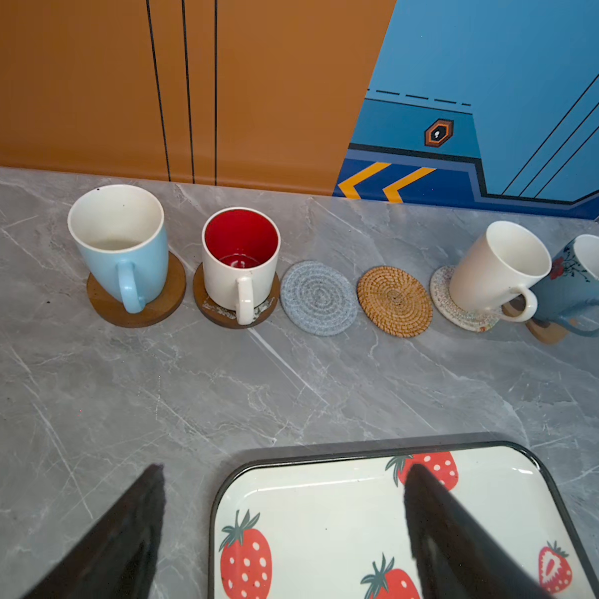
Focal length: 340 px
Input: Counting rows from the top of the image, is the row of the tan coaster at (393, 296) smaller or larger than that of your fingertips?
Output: smaller
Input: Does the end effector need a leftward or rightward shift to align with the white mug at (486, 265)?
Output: right
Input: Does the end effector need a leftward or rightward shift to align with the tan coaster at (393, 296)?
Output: right
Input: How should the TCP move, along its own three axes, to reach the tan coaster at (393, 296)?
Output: right: 15.3 centimetres, down: 12.4 centimetres, forward: 35.2 centimetres
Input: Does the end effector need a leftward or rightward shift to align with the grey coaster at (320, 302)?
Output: right
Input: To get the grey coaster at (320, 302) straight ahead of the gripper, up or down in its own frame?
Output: down
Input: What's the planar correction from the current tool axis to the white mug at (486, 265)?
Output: right: 24.3 centimetres, down: 6.3 centimetres
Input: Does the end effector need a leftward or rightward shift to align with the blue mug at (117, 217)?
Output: left
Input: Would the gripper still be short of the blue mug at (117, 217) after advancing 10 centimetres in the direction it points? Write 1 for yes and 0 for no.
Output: 1
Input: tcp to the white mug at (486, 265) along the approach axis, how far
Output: ~30.8 centimetres
